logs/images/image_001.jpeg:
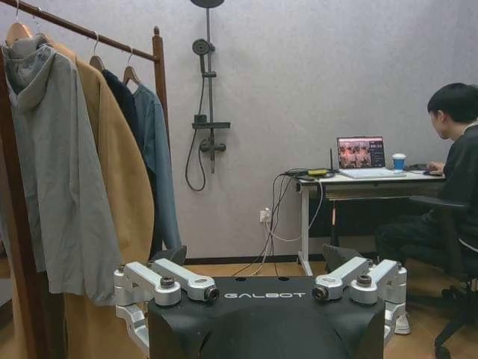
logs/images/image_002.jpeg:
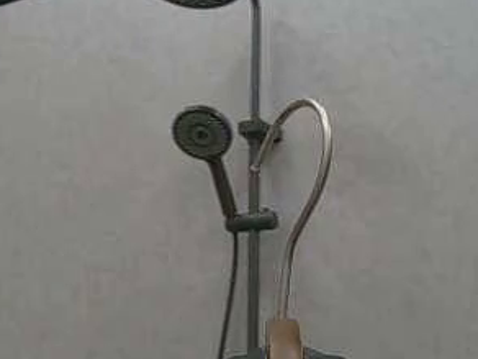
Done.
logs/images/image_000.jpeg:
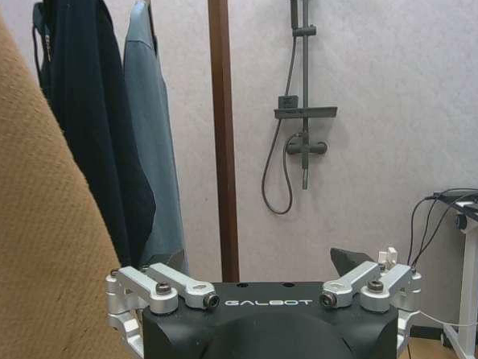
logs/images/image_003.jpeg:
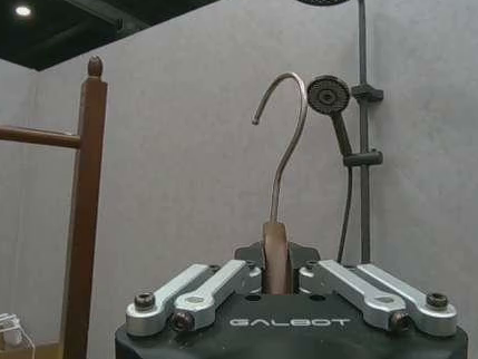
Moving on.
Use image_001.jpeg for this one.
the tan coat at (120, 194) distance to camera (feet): 2.7
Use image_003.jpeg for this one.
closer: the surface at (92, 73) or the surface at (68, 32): surface at (92, 73)
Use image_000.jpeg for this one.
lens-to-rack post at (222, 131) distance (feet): 2.7
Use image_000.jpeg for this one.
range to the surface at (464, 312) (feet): 4.1
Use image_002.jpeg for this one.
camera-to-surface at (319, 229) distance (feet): 4.2
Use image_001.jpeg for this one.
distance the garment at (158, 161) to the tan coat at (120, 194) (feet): 0.8
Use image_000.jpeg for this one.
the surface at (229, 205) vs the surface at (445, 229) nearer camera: surface at (229, 205)
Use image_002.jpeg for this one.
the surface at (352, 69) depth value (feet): 4.4
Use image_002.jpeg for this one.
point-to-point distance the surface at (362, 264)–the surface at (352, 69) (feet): 1.3
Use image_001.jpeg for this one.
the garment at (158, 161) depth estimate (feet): 3.3
